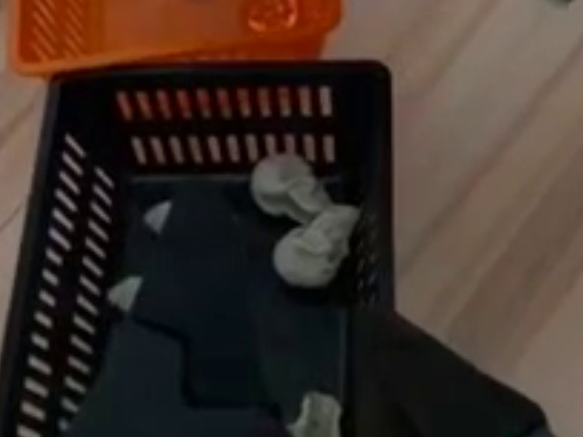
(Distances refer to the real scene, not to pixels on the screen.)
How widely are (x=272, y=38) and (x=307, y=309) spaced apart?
0.094m

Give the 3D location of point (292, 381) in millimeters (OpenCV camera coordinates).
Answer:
(1, 54, 312)

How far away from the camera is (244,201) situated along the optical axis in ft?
1.124

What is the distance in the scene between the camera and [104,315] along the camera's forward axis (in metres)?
0.321

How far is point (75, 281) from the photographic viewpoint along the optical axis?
0.308 metres

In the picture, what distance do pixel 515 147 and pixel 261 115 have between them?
0.097m

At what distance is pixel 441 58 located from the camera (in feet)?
1.191

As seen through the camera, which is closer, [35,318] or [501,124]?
[35,318]

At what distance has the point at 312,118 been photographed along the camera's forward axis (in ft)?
1.055

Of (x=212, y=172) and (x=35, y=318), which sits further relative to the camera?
(x=212, y=172)

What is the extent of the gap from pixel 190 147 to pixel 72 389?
9.6cm

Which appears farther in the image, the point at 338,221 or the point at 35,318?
the point at 338,221

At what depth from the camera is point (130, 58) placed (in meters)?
0.307

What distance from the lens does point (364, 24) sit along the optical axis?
0.375 m

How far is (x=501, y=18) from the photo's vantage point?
368 millimetres

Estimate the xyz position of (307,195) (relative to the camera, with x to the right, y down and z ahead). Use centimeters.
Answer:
(0.6, -0.8, 32.4)

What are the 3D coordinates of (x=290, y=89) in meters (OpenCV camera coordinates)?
(0.000, -0.043, 0.311)

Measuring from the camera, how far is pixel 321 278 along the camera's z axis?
1.031ft

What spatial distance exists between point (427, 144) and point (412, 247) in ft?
0.139

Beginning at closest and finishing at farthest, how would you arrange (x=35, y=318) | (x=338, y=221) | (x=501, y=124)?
(x=35, y=318), (x=338, y=221), (x=501, y=124)

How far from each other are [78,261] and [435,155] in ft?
0.443

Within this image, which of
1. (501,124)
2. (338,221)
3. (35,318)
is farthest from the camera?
(501,124)

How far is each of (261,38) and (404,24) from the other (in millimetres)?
88
